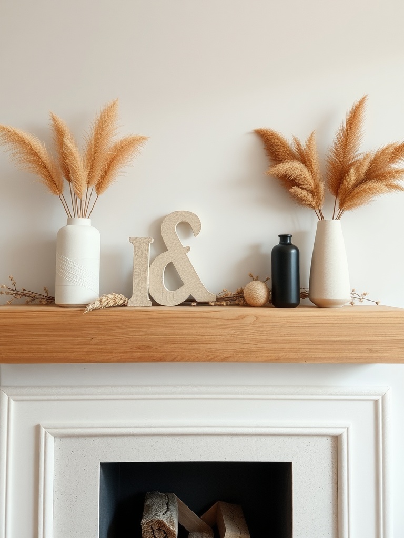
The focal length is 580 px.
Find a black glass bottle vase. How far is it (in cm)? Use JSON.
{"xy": [285, 273], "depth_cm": 152.9}
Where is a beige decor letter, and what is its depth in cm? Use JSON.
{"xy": [178, 262], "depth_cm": 157.6}
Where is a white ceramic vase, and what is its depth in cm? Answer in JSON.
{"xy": [329, 267], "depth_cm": 153.4}
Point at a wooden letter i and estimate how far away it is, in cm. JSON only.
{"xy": [140, 271], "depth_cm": 154.2}
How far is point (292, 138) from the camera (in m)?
1.660
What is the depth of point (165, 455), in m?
1.573
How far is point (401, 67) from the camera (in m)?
1.670
